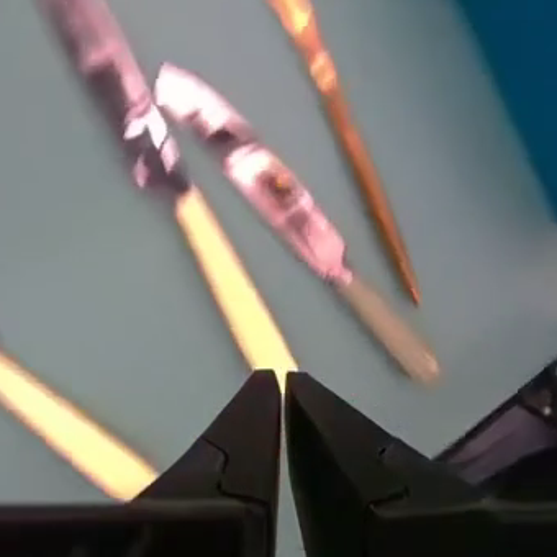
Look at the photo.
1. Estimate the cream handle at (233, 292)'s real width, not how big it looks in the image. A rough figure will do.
Roughly 2 centimeters.
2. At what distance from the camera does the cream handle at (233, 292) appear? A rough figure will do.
Depth: 24 centimeters.
